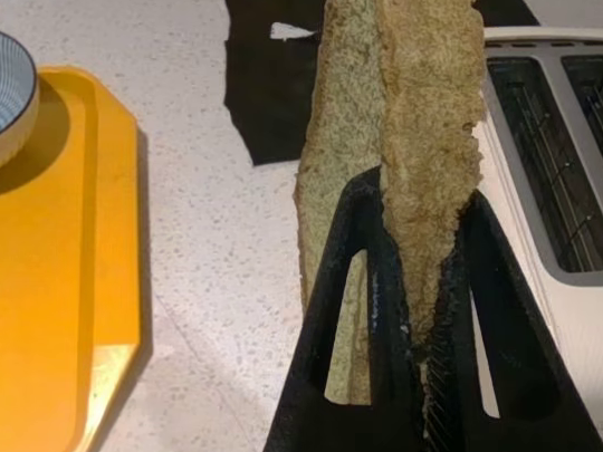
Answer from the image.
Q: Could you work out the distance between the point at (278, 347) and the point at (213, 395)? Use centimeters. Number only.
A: 5.0
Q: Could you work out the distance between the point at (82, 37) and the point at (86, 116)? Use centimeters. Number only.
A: 9.0
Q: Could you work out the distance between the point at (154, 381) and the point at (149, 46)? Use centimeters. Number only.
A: 28.5
